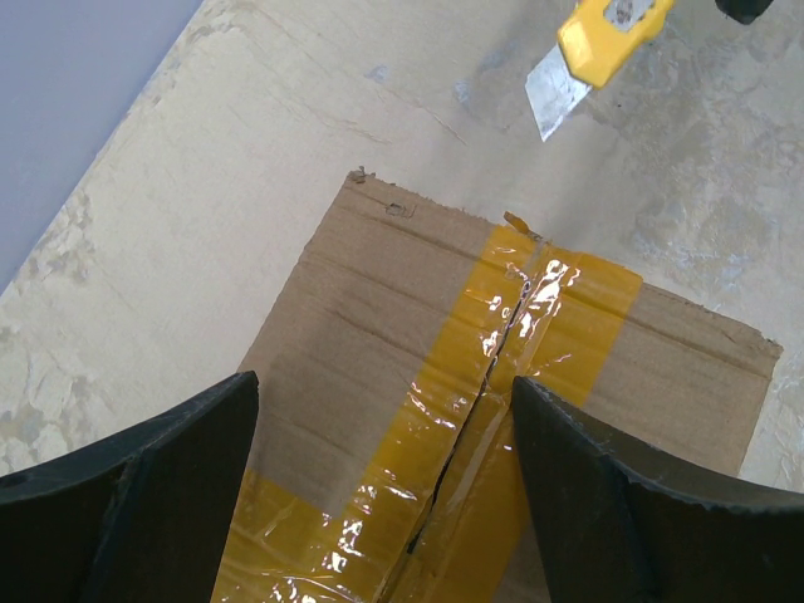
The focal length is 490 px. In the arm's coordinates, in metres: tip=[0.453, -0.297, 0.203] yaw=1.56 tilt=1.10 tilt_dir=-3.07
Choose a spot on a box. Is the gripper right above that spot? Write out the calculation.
Box: at (381, 493)
Going straight down, the gripper lands at: (387, 388)
Offset right in the image ≈ -0.002 m
Offset up in the image ≈ -0.031 m
Image right, in the arm's axes = (cos(yaw), sin(yaw)) = (cos(1.56), sin(1.56)) = (0.011, 1.000)
Image up, in the arm's axes = (-sin(yaw), cos(yaw)) = (-1.000, 0.011)
Move = offset right × image right + offset up × image up = -0.002 × (0.011, 1.000) + (-0.031) × (-1.000, 0.011) = (0.031, -0.002) m
Target = tip + move = (0.453, -0.297) + (0.031, -0.002) = (0.484, -0.299) m
Length of the move = √(0.031² + (-0.002)²) = 0.031 m
Lined up (within 0.02 m)? 0.031 ≥ 0.02, so no
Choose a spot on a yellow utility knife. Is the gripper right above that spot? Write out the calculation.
Yellow utility knife: at (604, 30)
Going straight down, the gripper lands at: (387, 388)
Offset right in the image ≈ 0.070 m
Offset up in the image ≈ 0.104 m
Image right, in the arm's axes = (cos(yaw), sin(yaw)) = (cos(1.56), sin(1.56)) = (0.011, 1.000)
Image up, in the arm's axes = (-sin(yaw), cos(yaw)) = (-1.000, 0.011)
Move = offset right × image right + offset up × image up = 0.070 × (0.011, 1.000) + 0.104 × (-1.000, 0.011) = (-0.103, 0.071) m
Target = tip + move = (0.453, -0.297) + (-0.103, 0.071) = (0.350, -0.226) m
Length of the move = √((-0.103)² + 0.071²) = 0.125 m
Lined up (within 0.02 m)? 0.125 ≥ 0.02, so no
